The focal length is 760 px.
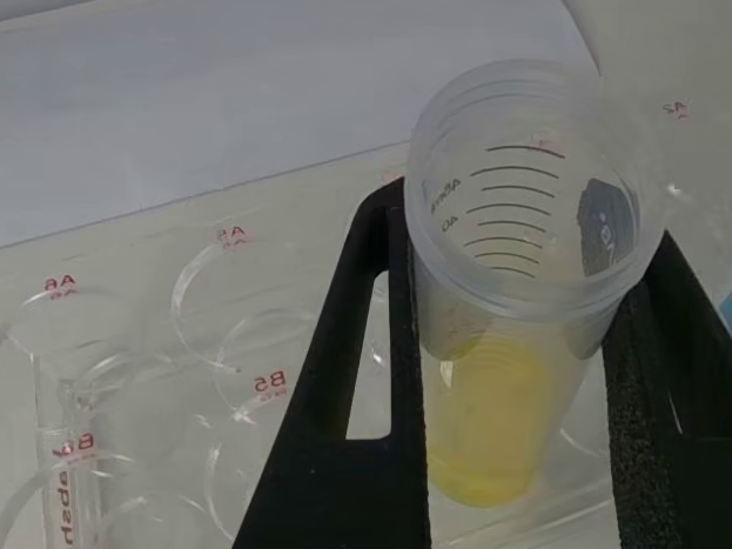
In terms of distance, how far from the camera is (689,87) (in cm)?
28.1

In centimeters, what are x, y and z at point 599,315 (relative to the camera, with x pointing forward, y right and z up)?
(9.7, 3.1, -0.5)

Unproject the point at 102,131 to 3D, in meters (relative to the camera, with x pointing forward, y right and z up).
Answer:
(0.281, -0.094, 0.052)

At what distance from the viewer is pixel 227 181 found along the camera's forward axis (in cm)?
26.8

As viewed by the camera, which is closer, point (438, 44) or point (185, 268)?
point (185, 268)

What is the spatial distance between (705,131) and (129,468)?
225mm

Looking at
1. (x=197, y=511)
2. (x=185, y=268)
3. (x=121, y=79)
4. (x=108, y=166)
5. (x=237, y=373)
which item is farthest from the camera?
(x=121, y=79)

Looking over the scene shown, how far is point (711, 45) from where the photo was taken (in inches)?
11.51

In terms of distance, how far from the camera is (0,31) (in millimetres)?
316

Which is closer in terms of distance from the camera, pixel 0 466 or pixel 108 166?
pixel 0 466

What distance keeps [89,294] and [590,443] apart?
160mm

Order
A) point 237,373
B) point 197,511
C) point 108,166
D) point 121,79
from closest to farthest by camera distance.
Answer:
point 197,511 → point 237,373 → point 108,166 → point 121,79

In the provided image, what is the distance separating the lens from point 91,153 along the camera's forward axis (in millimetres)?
276

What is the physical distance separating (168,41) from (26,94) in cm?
5.5

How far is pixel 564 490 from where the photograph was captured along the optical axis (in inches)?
8.11

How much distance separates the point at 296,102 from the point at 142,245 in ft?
0.251

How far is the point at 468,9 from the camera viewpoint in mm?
304

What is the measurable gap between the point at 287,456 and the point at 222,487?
5.59 inches

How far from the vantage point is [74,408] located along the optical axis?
229 mm

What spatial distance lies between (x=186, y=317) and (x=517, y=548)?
12.0cm

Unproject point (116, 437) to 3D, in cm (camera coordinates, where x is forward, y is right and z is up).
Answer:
(22.3, -6.9, -4.5)

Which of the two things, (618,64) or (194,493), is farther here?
(618,64)

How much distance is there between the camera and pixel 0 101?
29.0cm
